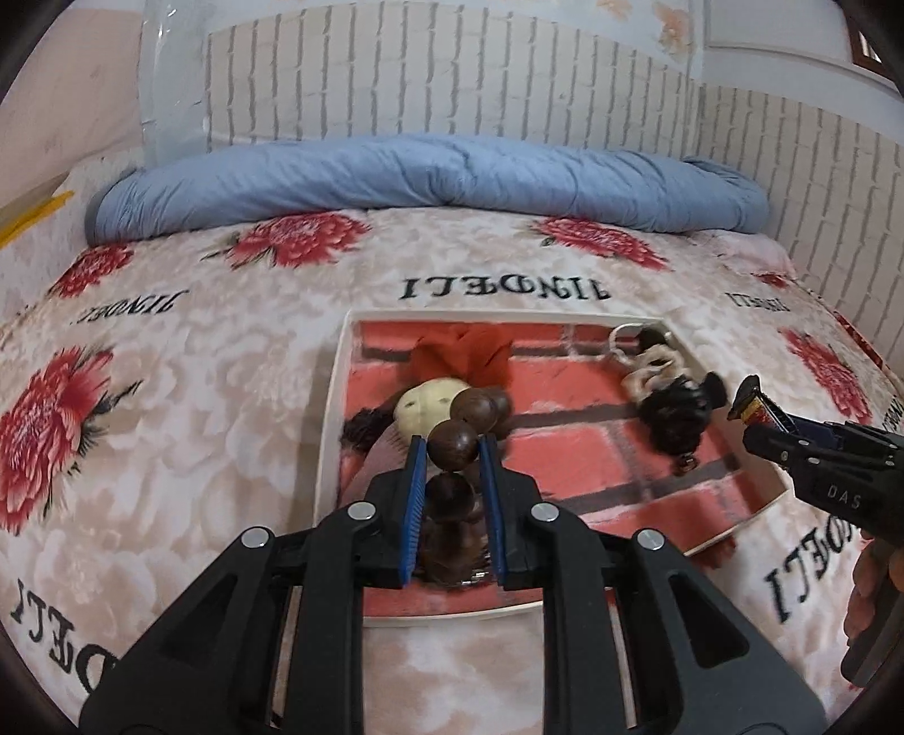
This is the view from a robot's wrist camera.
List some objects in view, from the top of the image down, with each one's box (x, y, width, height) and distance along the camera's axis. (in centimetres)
1. red brick-pattern tray: [345, 321, 418, 296], 23.6 cm
2. red fabric bow: [410, 324, 102, 63], 22.5 cm
3. beige hair tie: [622, 345, 66, 60], 27.7 cm

